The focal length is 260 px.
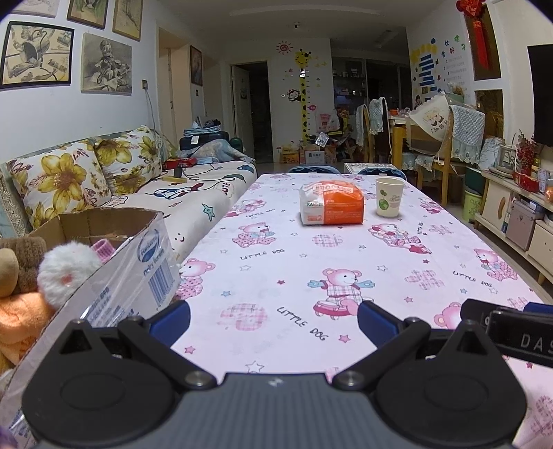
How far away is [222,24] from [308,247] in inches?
125.18

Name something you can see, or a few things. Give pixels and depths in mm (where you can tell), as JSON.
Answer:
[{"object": "paper cup", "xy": [389, 201], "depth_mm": 435}, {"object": "white fluffy ball", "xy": [66, 273], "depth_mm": 130}, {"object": "brown plush", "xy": [13, 263]}, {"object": "cardboard box", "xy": [114, 263], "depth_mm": 156}, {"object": "orange cloth", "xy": [21, 318]}]

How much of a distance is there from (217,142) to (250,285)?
4.958 feet

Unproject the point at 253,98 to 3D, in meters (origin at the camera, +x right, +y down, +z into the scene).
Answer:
(-0.366, -2.459, 3.887)

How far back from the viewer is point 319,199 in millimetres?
410

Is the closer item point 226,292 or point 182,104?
point 226,292

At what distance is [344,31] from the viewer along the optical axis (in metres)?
2.458

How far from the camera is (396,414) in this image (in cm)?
4.3

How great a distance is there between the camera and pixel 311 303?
252mm

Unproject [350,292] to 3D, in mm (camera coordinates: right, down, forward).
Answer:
(79, 51, 262)

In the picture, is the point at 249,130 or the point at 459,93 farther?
the point at 249,130

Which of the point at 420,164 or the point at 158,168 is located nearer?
the point at 158,168

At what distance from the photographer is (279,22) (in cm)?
226.6

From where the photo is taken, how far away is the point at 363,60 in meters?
3.214

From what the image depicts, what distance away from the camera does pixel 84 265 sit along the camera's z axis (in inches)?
5.67

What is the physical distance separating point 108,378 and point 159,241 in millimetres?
182

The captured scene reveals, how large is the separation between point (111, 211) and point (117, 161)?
98.1 cm

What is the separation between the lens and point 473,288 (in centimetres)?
23.7
